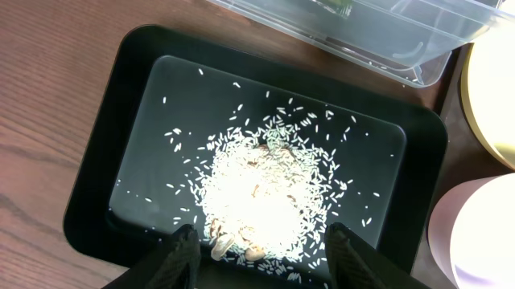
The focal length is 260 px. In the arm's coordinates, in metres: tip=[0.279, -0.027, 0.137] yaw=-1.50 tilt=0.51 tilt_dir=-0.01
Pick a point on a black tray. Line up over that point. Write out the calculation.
Black tray: pixel (117, 225)
Where the gripper would land: (251, 190)
Offset right in the image: about -0.122 m
Offset up in the image: about -0.033 m
Image right, in the arm's axes = (cos(yaw), sin(yaw)) = (cos(-1.50), sin(-1.50)) = (0.071, -0.997)
Image up, in the arm's axes = (-sin(yaw), cos(yaw)) = (0.997, 0.071)
Move = offset right * image right + offset up * image up = -0.122 * (0.071, -0.997) + (-0.033) * (0.997, 0.071) = (-0.042, 0.119) m
Goal = tip + move = (0.279, -0.027) + (-0.042, 0.119) = (0.237, 0.092) m
Length of the move = sqrt((-0.042)^2 + 0.119^2) = 0.126 m
Lined up already (within 0.02 m)? 0.126 >= 0.02, so no
